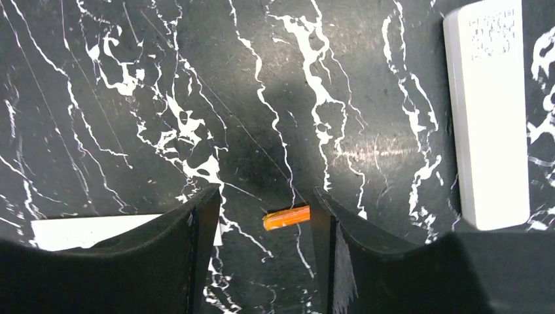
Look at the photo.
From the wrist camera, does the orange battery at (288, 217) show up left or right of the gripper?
Right.

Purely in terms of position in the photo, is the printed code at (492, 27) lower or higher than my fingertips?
Higher.

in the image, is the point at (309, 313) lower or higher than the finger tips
Lower.

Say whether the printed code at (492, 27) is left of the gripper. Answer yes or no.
No.

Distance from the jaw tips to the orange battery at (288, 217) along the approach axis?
2.1 cm.

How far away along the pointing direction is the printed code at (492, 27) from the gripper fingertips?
8.2 cm.

